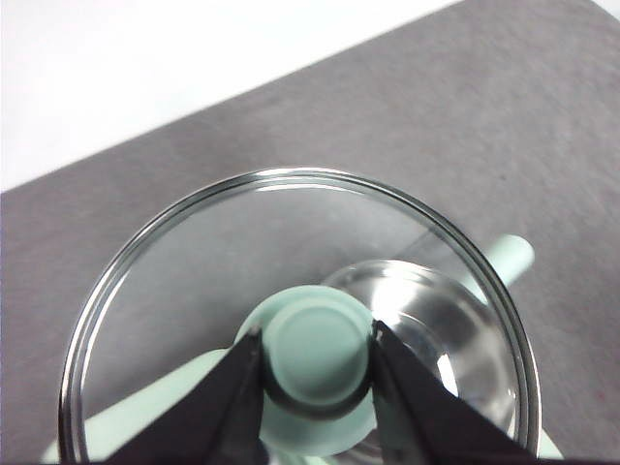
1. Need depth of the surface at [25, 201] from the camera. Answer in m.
Depth: 0.513 m.
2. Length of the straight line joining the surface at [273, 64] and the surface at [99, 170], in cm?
Estimated: 26.2 cm.
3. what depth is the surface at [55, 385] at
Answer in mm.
421 mm or so.
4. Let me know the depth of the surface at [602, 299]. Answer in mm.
The surface at [602, 299] sits about 482 mm away.
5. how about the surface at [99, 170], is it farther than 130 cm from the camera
no
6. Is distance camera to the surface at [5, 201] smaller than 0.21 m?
no
